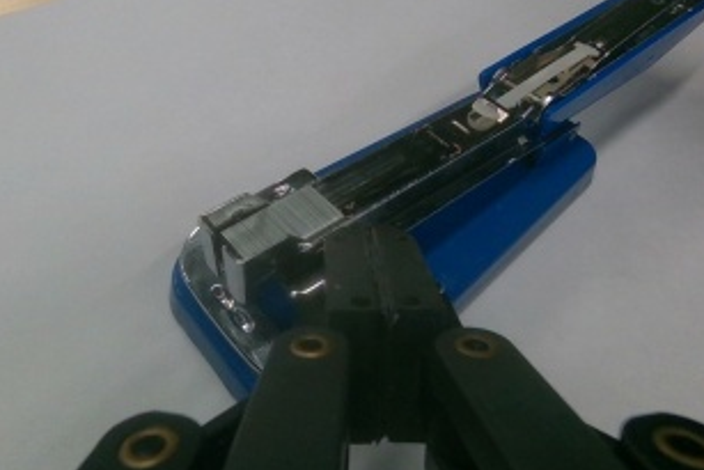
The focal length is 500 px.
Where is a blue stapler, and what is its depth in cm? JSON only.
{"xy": [473, 175], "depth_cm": 13.1}
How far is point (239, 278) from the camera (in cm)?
9.6
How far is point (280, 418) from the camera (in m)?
0.06
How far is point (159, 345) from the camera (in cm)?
12.3
